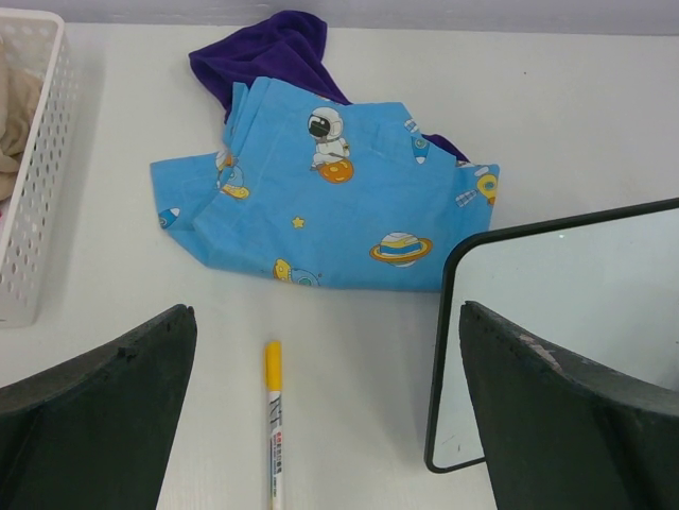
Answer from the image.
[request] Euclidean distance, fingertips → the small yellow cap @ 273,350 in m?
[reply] 0.252
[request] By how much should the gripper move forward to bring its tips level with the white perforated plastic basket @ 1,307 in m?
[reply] 0.103
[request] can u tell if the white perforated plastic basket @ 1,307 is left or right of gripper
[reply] left
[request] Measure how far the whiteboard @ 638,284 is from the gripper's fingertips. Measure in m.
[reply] 0.253
